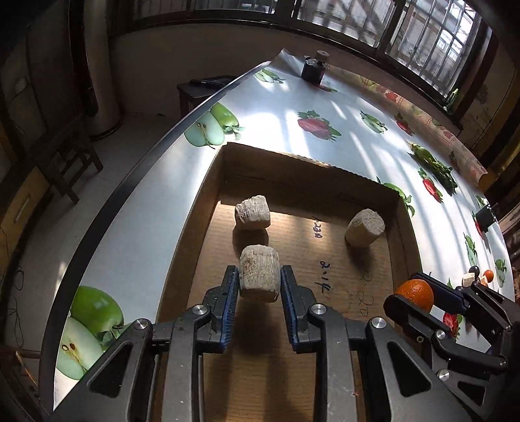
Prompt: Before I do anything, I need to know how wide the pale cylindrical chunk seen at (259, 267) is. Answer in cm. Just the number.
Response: 2.3

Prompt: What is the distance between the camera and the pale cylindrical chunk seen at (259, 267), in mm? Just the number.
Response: 108

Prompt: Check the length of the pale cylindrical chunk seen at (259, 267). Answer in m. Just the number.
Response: 0.033

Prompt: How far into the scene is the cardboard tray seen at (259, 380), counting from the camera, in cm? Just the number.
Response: 10.8

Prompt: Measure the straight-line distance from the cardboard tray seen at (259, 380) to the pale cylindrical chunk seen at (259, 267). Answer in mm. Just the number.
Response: 88

